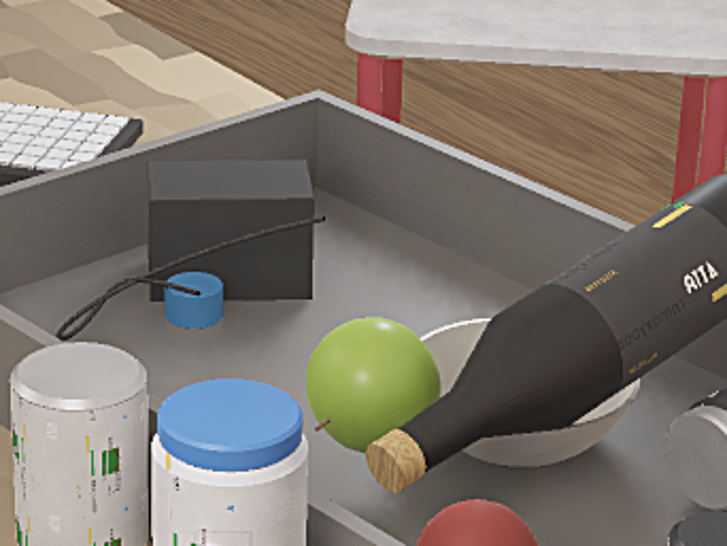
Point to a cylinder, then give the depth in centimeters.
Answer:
(194,306), 156.1 centimeters

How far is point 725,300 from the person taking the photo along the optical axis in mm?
1392

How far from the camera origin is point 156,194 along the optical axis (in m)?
1.577

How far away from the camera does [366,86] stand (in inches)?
102.00

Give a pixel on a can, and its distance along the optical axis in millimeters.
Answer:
(79,457), 1267 millimeters

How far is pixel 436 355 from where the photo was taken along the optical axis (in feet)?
4.823

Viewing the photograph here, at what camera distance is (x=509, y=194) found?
5.349ft

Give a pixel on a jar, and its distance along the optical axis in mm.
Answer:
(228, 532), 1166 mm

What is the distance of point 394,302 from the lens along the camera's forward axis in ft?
5.292

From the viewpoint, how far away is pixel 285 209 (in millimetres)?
1581

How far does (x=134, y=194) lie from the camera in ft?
5.449

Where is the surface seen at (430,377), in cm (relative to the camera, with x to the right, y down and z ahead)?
(3.8, 5.9, 134.6)
